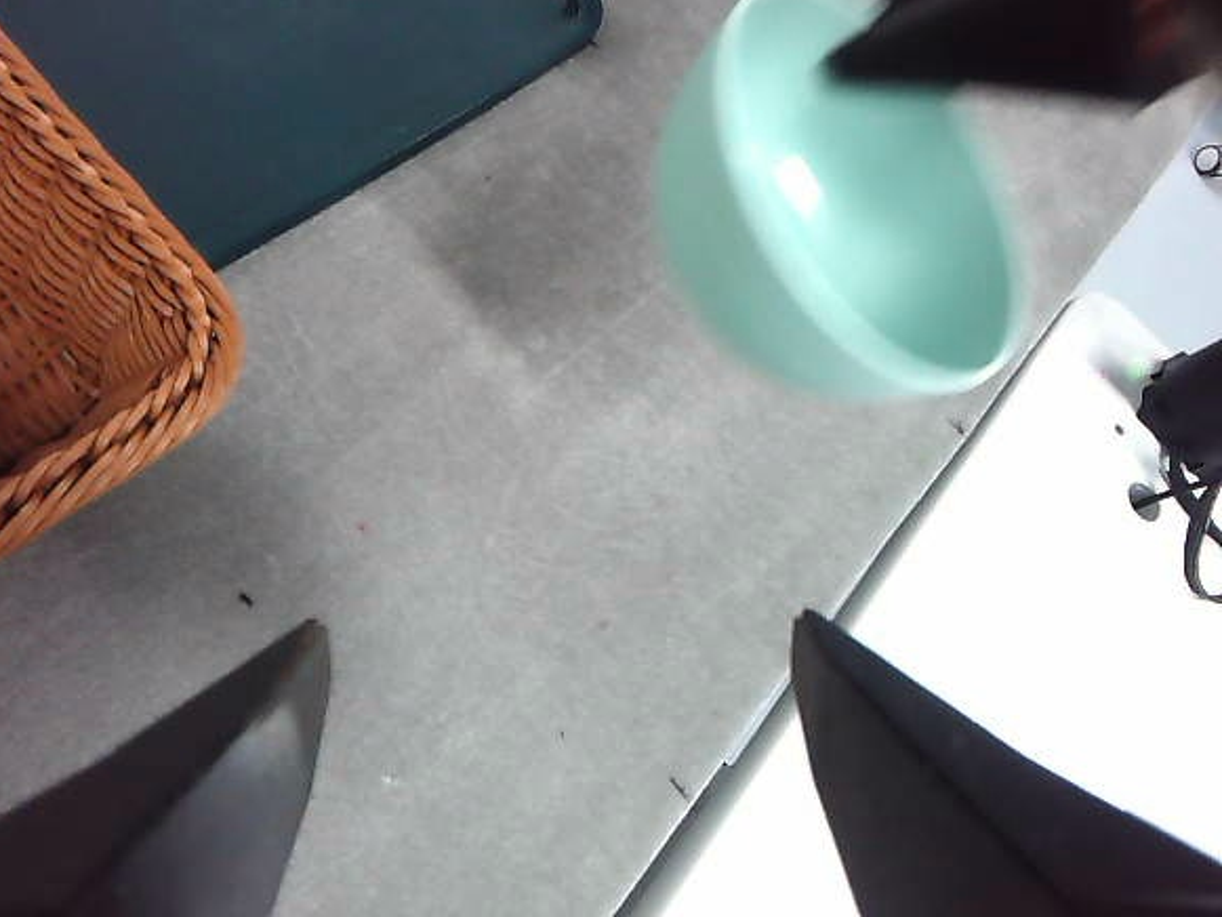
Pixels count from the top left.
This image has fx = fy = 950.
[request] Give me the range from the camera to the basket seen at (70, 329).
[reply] Approximately 29.7 centimetres.
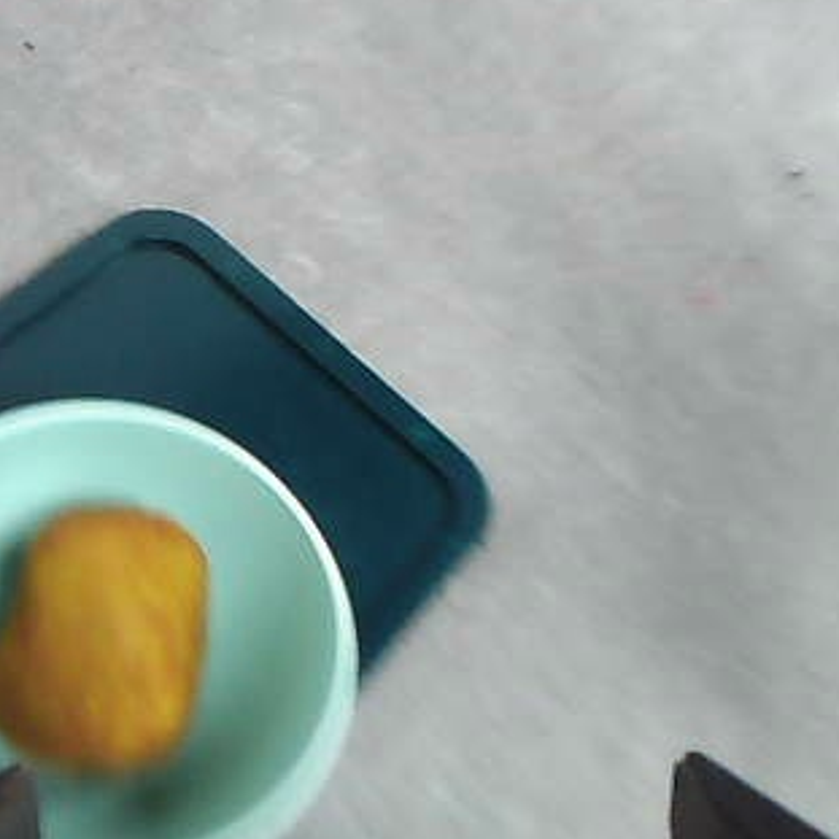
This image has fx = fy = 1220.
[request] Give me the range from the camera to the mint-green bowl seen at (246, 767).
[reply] Approximately 31.6 centimetres.
